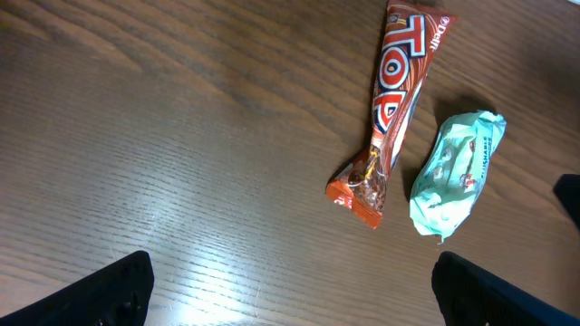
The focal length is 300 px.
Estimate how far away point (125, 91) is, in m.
0.214
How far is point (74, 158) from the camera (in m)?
0.217
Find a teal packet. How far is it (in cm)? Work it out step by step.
Pixel: (448, 186)
Opposite edges: (424, 235), (484, 111)
Size in pixels = √((484 - 424)² + (235 - 111)²) = 138 px
Physical size ≈ 11.3 cm
Depth = focal length · physical size / size in pixels = 300 · 11.3 / 138 = 24.6 cm
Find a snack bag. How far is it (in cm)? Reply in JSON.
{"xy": [418, 25], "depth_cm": 21.4}
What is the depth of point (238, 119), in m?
0.233
